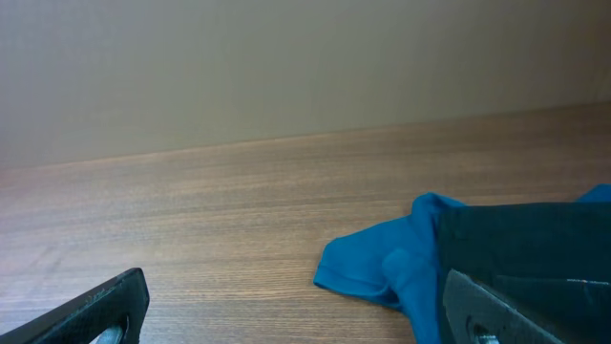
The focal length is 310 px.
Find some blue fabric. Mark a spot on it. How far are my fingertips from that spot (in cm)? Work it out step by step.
Where the fingertips would meet: at (301, 284), depth ≈ 9.5 cm
Blue fabric: at (357, 275), depth ≈ 29.9 cm
Forward = object depth − fingertip depth = 29.9 − 9.5 = 20.4 cm
Right of the fingertips ≈ 5.3 cm
Down from the fingertips ≈ 6.6 cm
Total distance = √(forward² + right² + down²) = √(20.4² + 5.3² + 6.6²) = 22.1 cm
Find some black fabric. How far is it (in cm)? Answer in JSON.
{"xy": [531, 247], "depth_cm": 27.6}
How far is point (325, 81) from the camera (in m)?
0.570
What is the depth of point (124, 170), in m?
0.610
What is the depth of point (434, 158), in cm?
48.1
